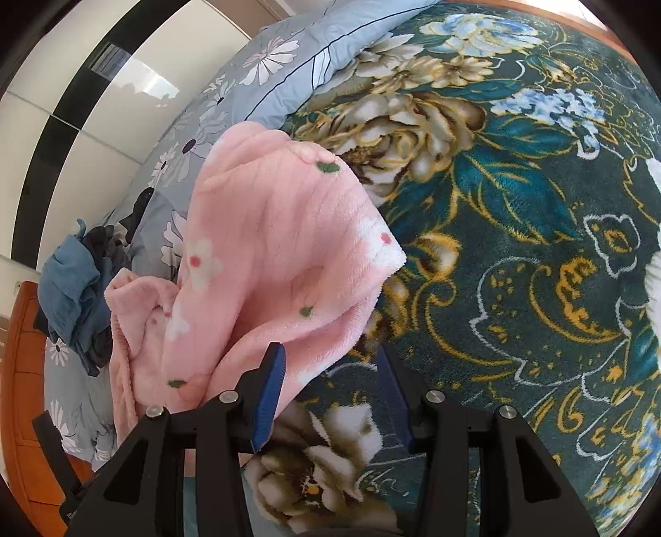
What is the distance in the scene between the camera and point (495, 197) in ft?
0.474

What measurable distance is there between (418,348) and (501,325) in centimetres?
5.5

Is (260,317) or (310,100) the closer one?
(260,317)

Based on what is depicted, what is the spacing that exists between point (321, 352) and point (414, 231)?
0.106m

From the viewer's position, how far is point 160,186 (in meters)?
0.392

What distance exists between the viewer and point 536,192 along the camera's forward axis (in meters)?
0.128

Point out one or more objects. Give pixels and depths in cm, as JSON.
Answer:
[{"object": "bed", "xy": [537, 256], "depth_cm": 12.1}]

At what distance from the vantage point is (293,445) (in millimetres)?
179

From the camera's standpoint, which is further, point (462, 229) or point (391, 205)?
point (391, 205)

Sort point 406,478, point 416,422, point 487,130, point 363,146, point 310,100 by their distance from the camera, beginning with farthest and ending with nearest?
point 310,100 > point 363,146 > point 487,130 > point 406,478 > point 416,422

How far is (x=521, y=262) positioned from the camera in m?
0.126

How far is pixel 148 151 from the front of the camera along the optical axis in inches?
44.33

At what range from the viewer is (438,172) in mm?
172

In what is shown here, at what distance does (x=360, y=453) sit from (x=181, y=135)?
0.871 m

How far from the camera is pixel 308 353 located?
0.163 metres

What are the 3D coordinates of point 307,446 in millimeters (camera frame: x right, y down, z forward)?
(-18, 129, 172)

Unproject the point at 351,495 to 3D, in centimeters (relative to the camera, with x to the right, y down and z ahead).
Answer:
(1.6, 15.9, 14.1)

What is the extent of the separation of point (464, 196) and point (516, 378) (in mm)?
127
